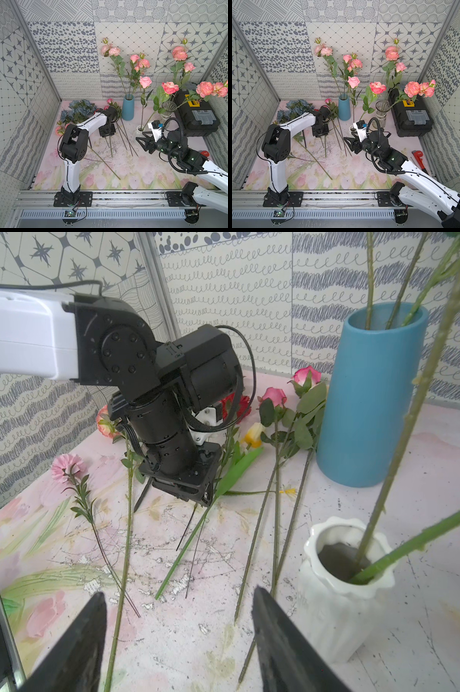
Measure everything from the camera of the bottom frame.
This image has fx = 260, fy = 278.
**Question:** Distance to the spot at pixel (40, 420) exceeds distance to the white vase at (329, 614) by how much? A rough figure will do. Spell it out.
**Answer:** Three hundred seventy-one millimetres.

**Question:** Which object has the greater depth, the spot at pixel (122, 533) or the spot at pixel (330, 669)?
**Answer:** The spot at pixel (122, 533).

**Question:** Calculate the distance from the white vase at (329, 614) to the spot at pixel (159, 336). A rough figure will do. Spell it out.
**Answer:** Eight hundred thirteen millimetres.

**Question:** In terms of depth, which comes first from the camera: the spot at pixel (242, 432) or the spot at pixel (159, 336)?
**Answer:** The spot at pixel (242, 432).

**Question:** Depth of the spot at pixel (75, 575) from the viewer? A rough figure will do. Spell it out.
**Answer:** Three hundred eighty-seven millimetres.

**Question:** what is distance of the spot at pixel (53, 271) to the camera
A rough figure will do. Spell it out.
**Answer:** Five hundred one millimetres.

